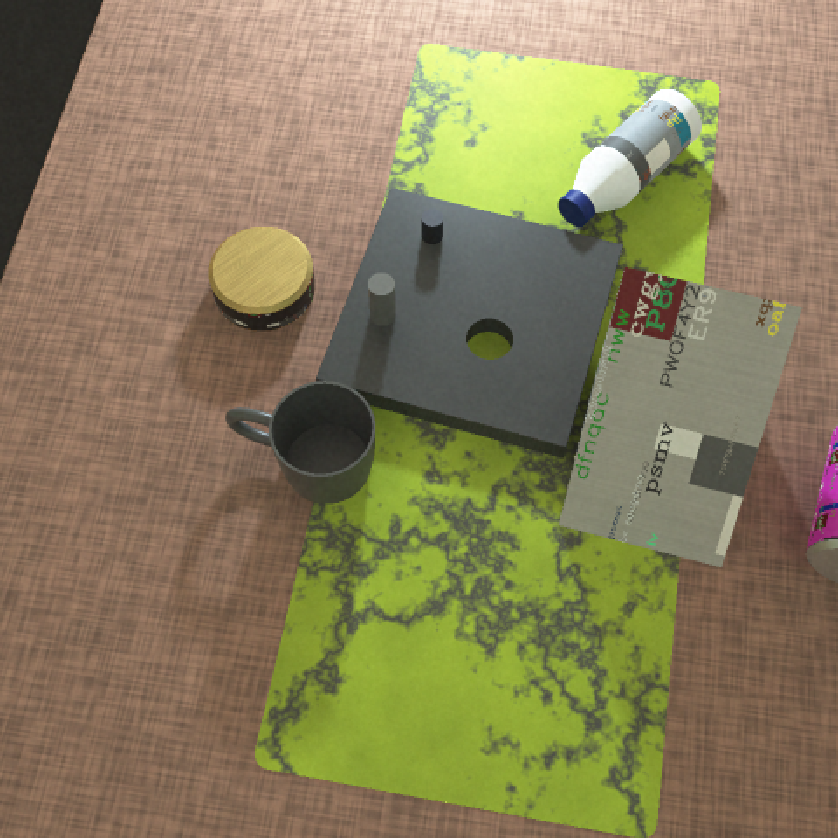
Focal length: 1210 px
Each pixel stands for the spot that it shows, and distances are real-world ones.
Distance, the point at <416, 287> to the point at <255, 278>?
131 millimeters

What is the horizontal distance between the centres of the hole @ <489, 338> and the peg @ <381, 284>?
89 millimeters

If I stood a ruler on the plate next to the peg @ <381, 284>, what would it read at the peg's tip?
46 millimeters

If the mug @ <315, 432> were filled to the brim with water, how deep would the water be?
60 millimeters

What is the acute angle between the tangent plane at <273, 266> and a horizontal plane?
0 deg

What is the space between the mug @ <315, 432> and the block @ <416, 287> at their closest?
22 millimeters

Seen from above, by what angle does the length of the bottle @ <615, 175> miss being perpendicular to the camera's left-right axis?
43 deg

